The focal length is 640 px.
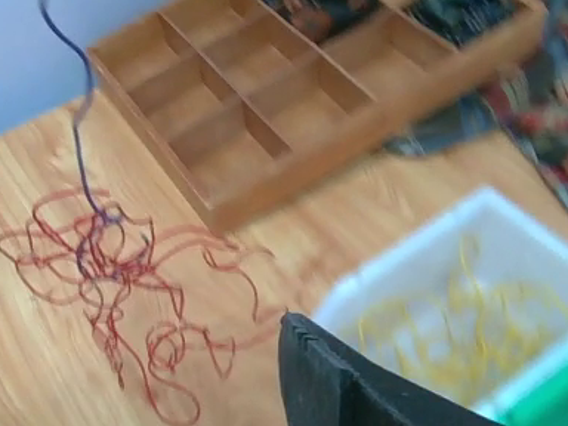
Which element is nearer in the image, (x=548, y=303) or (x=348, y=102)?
(x=548, y=303)

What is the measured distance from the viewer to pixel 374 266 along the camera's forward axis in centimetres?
44.8

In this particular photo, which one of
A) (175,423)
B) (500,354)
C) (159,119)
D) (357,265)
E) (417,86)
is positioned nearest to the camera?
(175,423)

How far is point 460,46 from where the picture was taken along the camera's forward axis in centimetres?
59.9

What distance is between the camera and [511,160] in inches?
24.36

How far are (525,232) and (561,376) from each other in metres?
0.107

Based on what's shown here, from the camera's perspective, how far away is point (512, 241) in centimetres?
48.5

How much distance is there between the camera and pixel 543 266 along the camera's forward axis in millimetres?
472

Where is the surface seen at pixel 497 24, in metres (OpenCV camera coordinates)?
(0.179, -0.162, 0.606)

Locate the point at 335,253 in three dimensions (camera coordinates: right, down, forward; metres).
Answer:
(0.040, 0.034, 0.550)

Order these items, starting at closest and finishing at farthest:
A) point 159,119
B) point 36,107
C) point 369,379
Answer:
point 369,379 → point 159,119 → point 36,107

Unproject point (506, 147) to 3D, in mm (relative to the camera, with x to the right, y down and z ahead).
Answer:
(195, -58, 629)

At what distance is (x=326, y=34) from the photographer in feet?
2.013

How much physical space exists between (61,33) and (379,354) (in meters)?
0.460

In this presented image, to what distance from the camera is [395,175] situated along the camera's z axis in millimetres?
605

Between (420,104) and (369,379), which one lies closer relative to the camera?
(369,379)

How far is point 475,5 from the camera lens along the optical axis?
605 millimetres

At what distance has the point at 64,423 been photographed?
1.456ft

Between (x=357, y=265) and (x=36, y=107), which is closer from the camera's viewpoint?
(x=357, y=265)

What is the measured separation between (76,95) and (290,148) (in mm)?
303

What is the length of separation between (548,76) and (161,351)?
1.421ft

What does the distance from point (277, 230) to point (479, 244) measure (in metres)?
0.159

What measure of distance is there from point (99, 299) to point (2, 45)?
302 mm
